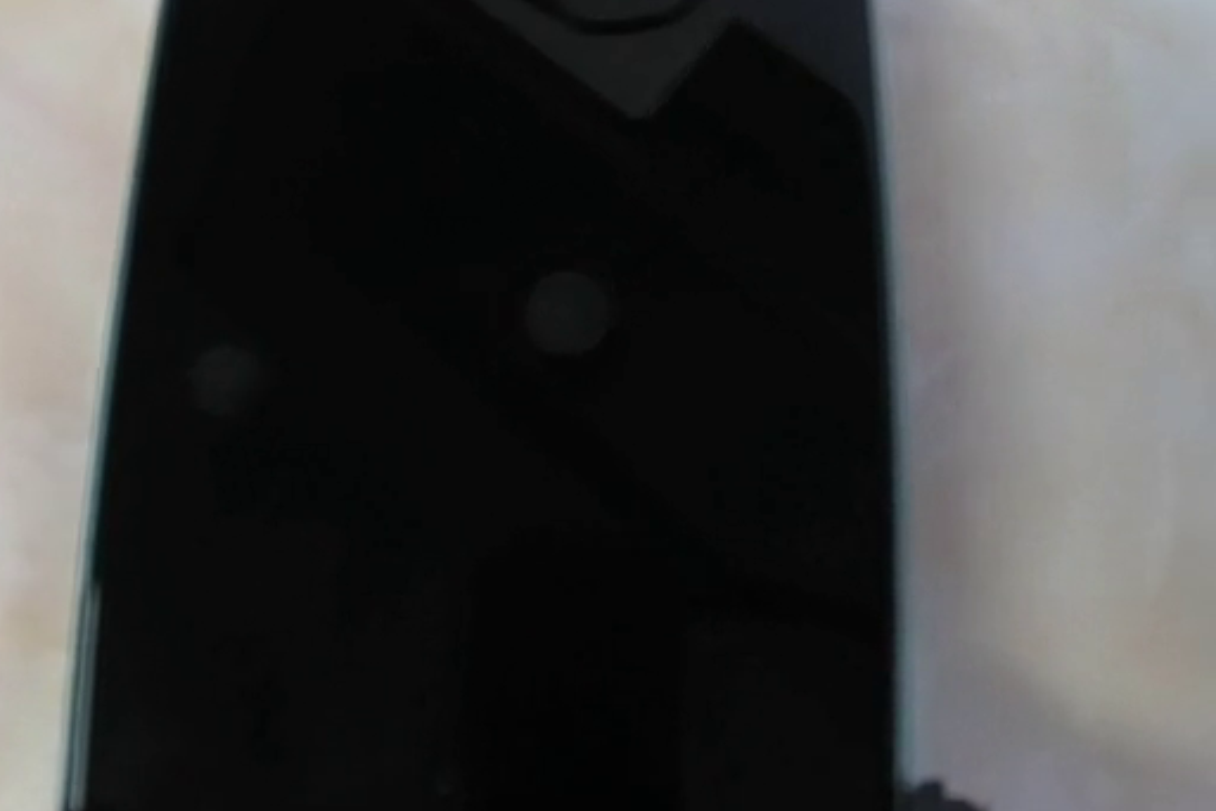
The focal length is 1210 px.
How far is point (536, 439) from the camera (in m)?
0.104
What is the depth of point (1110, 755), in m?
0.113
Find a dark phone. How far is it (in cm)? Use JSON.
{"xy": [494, 520], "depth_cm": 10.2}
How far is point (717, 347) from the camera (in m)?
0.106
